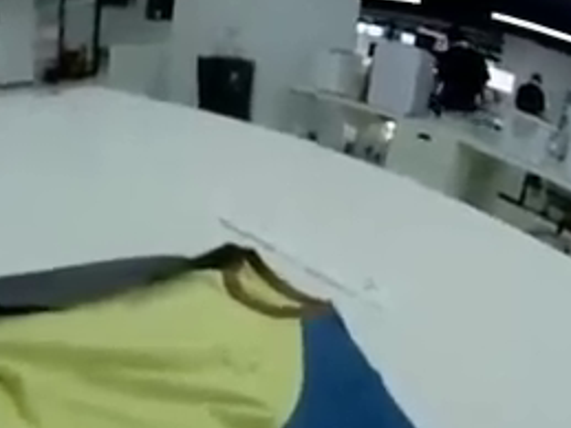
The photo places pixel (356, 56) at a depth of 2764 mm.
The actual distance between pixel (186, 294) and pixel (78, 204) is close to 317 mm.
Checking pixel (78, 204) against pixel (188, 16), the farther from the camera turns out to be pixel (188, 16).
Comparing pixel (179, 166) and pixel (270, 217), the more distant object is pixel (179, 166).
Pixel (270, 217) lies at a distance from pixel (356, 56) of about 2304 mm.
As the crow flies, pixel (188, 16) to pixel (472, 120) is 2261 mm.
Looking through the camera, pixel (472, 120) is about 3350 mm away.
